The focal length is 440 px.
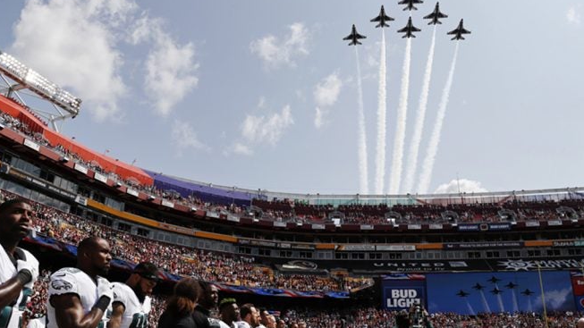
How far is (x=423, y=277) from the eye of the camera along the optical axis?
4565 centimetres

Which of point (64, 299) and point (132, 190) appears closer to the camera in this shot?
point (64, 299)

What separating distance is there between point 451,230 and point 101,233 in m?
43.0

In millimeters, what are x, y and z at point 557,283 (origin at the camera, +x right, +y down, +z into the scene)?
(27003, 12209, 45727)

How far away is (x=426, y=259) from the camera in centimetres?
5674

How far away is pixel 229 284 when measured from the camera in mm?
44534

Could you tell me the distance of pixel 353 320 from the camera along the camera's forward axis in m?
45.2

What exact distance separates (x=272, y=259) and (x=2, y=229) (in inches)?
2167

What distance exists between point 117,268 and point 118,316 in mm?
35118

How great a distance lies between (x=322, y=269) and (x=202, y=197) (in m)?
20.6

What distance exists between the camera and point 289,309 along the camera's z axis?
153 ft

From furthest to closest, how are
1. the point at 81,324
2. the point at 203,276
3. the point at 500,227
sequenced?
the point at 500,227 > the point at 203,276 > the point at 81,324

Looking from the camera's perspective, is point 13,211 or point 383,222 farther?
point 383,222

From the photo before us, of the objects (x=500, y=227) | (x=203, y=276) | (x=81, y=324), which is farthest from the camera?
(x=500, y=227)

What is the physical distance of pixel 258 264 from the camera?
55669 mm

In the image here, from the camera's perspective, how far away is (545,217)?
5962 centimetres

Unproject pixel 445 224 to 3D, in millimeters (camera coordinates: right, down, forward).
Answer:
(20279, 8044, 58881)

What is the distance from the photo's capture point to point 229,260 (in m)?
53.1

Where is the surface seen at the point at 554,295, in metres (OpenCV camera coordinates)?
(26.44, 13.29, 45.36)

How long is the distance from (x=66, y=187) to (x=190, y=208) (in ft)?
50.5

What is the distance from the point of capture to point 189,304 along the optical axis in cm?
476

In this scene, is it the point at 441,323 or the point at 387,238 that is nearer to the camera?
the point at 441,323

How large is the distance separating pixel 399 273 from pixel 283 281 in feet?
44.9
